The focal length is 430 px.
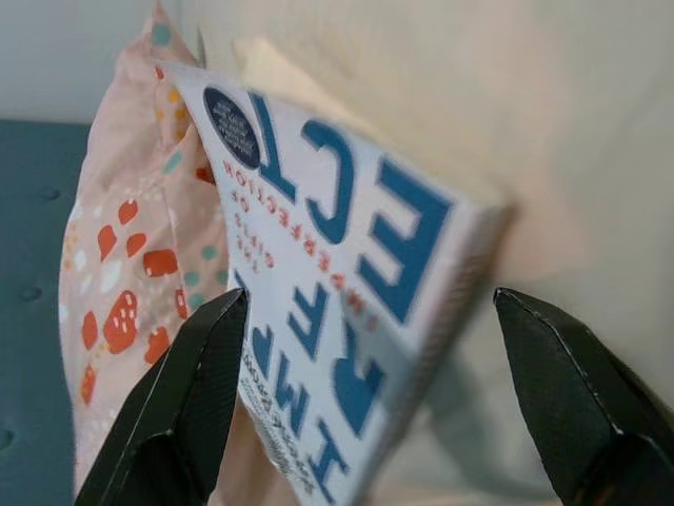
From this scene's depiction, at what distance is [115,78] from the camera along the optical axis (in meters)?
0.514

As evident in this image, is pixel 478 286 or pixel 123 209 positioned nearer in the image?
pixel 478 286

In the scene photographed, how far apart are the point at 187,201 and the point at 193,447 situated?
362 mm

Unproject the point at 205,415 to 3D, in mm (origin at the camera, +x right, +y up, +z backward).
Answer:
(-24, -31, -78)

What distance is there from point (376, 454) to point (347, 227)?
8.3 cm

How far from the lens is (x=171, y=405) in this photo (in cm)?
7.0

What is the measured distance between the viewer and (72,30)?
2.741ft

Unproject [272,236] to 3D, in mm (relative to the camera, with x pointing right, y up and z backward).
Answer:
(-27, 5, -180)

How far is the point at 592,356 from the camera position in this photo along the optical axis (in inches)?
3.05

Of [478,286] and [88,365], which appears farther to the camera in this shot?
[88,365]

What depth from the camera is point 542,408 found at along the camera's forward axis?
0.287 ft

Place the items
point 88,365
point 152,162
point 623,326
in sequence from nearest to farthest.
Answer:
point 623,326
point 88,365
point 152,162

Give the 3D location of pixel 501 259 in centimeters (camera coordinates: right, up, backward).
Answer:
(4.0, -0.3, -10.3)

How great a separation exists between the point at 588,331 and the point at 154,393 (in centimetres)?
8.2

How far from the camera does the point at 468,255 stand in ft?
0.337

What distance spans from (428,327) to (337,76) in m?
0.086

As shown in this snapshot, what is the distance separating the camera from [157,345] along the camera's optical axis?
307 millimetres

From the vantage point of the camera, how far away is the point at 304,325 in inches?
6.69

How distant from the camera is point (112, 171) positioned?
421mm

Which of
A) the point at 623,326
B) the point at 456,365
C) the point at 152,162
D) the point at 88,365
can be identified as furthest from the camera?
the point at 152,162

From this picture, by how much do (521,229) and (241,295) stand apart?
7.0 cm

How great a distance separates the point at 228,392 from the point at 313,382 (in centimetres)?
8.7

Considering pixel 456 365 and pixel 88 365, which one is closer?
pixel 456 365
